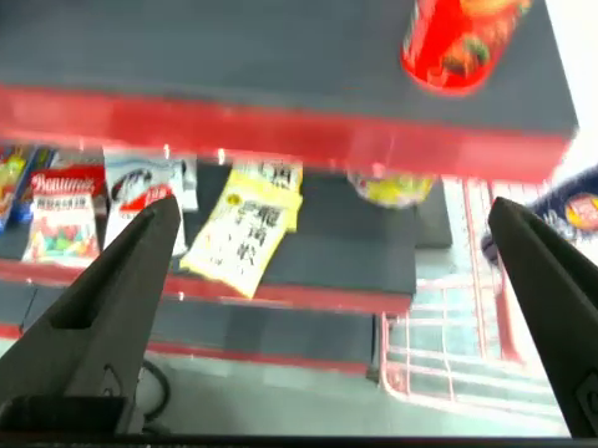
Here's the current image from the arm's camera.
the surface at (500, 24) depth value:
23.6 centimeters.
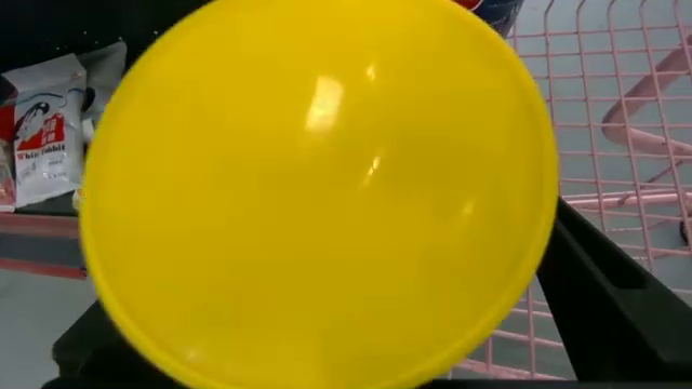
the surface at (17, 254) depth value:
109.9 centimeters.
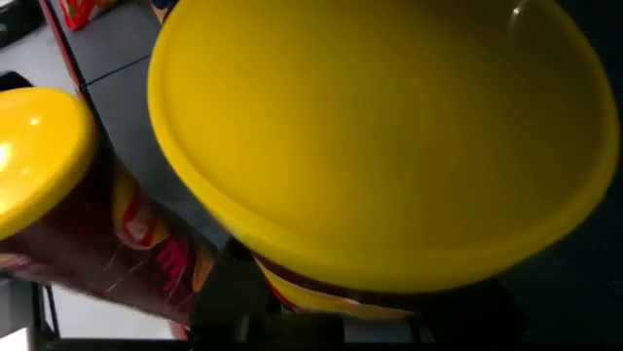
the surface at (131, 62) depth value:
47.9 centimeters.
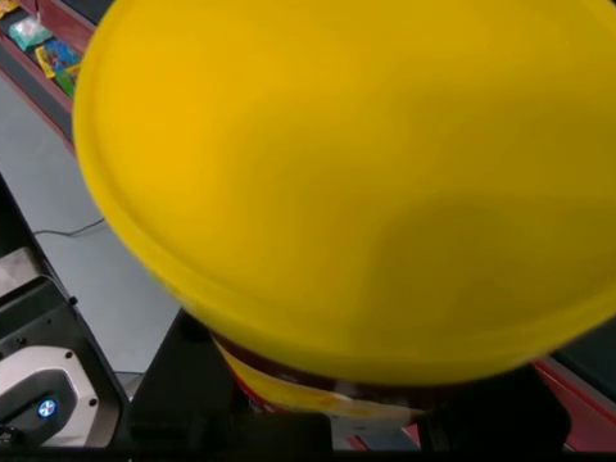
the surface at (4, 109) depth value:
166.8 centimeters.
